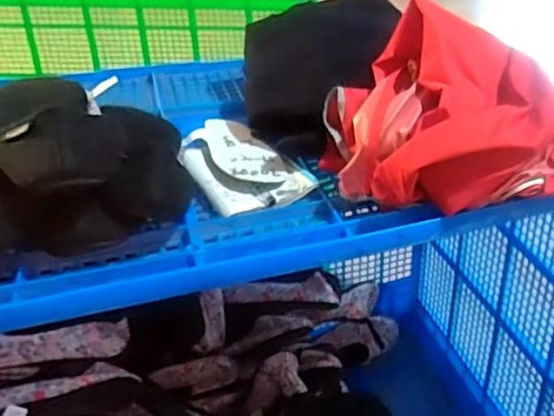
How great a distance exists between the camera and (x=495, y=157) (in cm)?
55.8

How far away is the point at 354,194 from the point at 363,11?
35.7cm

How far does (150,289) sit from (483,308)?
0.73 m

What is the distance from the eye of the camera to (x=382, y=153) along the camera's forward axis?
0.59 meters

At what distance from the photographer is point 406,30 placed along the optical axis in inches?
26.65

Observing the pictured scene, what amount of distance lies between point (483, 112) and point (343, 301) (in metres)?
0.62

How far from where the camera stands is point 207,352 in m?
1.04

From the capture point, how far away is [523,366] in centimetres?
99.3

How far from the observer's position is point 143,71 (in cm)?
98.6

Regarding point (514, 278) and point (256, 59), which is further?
point (514, 278)

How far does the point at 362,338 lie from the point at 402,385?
117mm

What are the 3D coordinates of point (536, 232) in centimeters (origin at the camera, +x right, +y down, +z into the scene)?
(39.0, 3.9, 88.1)

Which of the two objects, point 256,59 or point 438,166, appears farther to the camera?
point 256,59

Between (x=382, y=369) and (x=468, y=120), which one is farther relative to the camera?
(x=382, y=369)

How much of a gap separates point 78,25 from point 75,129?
4.705ft

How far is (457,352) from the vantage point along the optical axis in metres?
1.23

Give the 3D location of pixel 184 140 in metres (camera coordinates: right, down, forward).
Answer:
(-0.101, -0.079, 0.740)

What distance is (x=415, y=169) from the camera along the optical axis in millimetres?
553

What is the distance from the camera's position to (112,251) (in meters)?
0.61

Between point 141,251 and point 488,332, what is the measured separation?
2.354 ft

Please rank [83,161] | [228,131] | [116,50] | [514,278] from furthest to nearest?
[116,50], [514,278], [228,131], [83,161]

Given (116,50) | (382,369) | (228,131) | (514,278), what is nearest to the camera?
(228,131)

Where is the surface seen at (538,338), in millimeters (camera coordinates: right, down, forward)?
(411, 206, 926)
